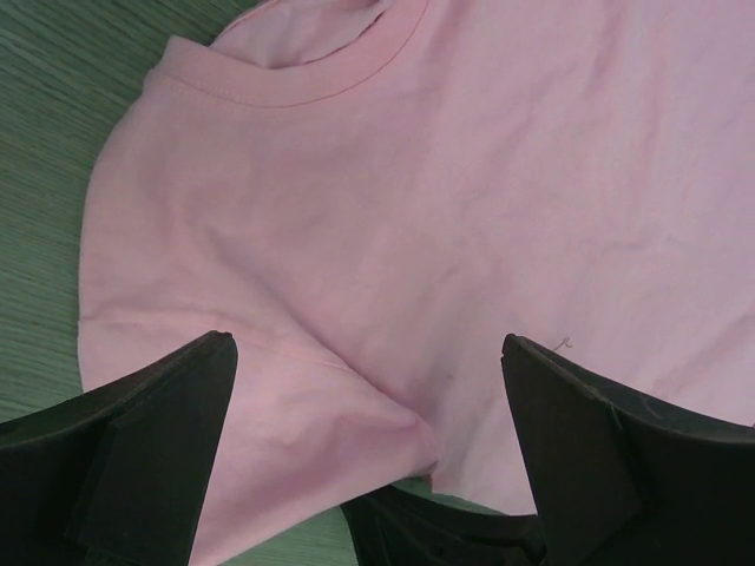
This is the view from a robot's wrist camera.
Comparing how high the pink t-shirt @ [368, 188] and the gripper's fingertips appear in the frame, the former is higher.
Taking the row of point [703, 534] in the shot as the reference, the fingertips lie above it.
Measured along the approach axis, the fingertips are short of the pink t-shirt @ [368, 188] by 4.7in.
